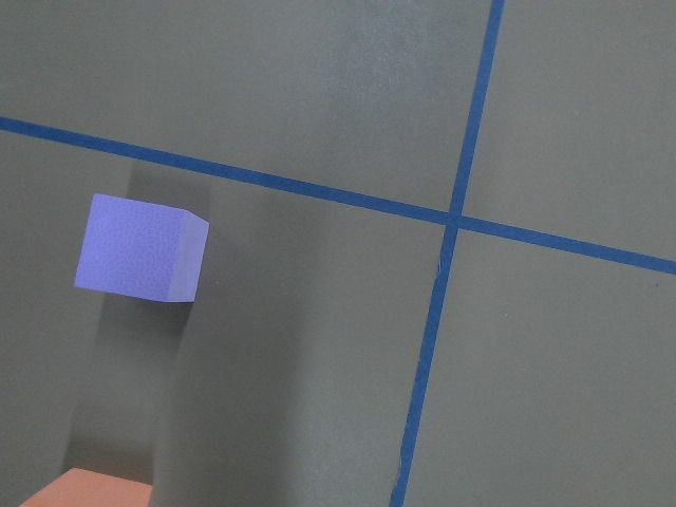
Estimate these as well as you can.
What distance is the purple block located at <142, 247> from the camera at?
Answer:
Maybe 31.2 centimetres.
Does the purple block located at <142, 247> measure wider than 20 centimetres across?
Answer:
no
